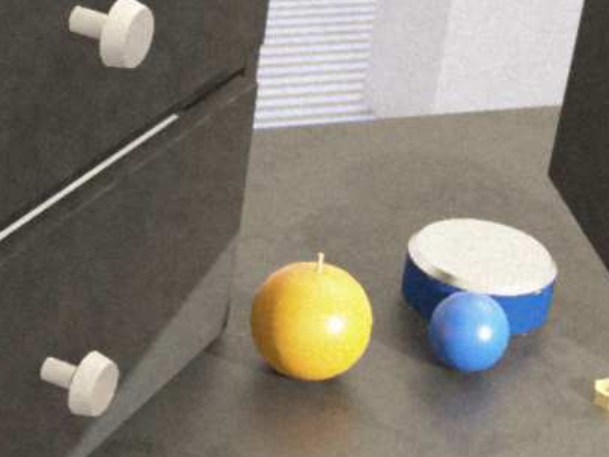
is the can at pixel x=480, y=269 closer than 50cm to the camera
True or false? false
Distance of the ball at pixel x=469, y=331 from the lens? 103.4cm
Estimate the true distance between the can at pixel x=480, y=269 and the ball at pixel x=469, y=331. 6.6cm
